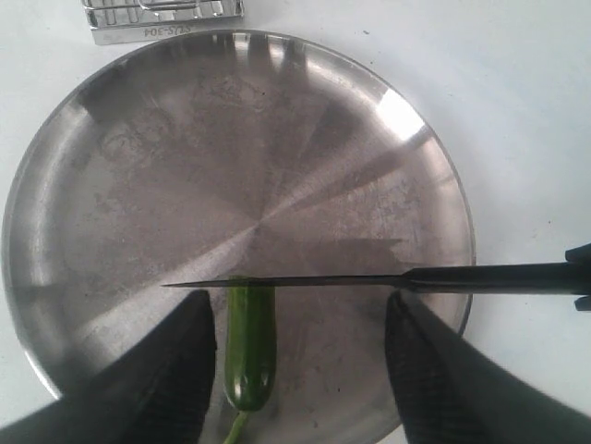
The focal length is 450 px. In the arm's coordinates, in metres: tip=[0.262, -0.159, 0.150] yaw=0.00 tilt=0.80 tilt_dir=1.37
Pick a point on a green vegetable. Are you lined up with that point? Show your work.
Green vegetable: pixel (250, 352)
Going straight down, the gripper lands at: (250, 361)
Offset right in the image: about 0.000 m
Offset up in the image: about 0.005 m
Image right, in the arm's axes = (cos(yaw), sin(yaw)) = (cos(0.00), sin(0.00)) = (1.000, 0.000)
Image up, in the arm's axes = (-sin(yaw), cos(yaw)) = (0.000, 1.000)
Move = offset right * image right + offset up * image up = 0.000 * (1.000, 0.000) + 0.005 * (0.000, 1.000) = (0.000, 0.005) m
Target = tip + move = (0.262, -0.159) + (0.000, 0.005) = (0.262, -0.154) m
Length of the move = sqrt(0.000^2 + 0.005^2) = 0.005 m
Lined up (within 0.02 m)? 0.005 < 0.02, so yes
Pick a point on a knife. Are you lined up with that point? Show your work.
Knife: pixel (369, 279)
Going straight down, the gripper lands at: (250, 361)
Offset right in the image: about 0.072 m
Offset up in the image: about 0.049 m
Image right, in the arm's axes = (cos(yaw), sin(yaw)) = (cos(0.00), sin(0.00)) = (1.000, 0.000)
Image up, in the arm's axes = (-sin(yaw), cos(yaw)) = (0.000, 1.000)
Move = offset right * image right + offset up * image up = 0.072 * (1.000, 0.000) + 0.049 * (0.000, 1.000) = (0.072, 0.049) m
Target = tip + move = (0.262, -0.159) + (0.072, 0.049) = (0.334, -0.110) m
Length of the move = sqrt(0.072^2 + 0.049^2) = 0.087 m
Lined up (within 0.02 m)? 0.087 >= 0.02, so no
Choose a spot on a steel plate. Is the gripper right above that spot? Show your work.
Steel plate: pixel (231, 139)
Going straight down, the gripper lands at: (250, 361)
Offset right in the image: about -0.015 m
Offset up in the image: about 0.138 m
Image right, in the arm's axes = (cos(yaw), sin(yaw)) = (cos(0.00), sin(0.00)) = (1.000, 0.000)
Image up, in the arm's axes = (-sin(yaw), cos(yaw)) = (0.000, 1.000)
Move = offset right * image right + offset up * image up = -0.015 * (1.000, 0.000) + 0.138 * (0.000, 1.000) = (-0.015, 0.138) m
Target = tip + move = (0.262, -0.159) + (-0.015, 0.138) = (0.247, -0.021) m
Length of the move = sqrt((-0.015)^2 + 0.138^2) = 0.139 m
Lined up (within 0.02 m)? 0.139 >= 0.02, so no
